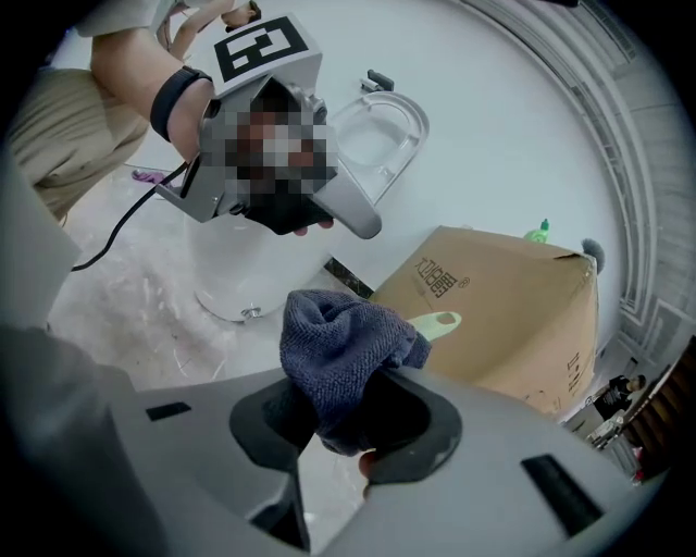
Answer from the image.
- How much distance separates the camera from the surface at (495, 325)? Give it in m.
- The camera is 0.23 metres from the surface at (495, 325).
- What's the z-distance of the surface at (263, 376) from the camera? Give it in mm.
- I'd estimate 73 millimetres.
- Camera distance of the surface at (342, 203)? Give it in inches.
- About 4 inches.
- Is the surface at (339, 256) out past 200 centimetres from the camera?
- no
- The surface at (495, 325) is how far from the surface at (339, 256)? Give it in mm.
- They're about 847 millimetres apart.
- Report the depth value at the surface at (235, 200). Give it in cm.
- Maybe 10 centimetres.
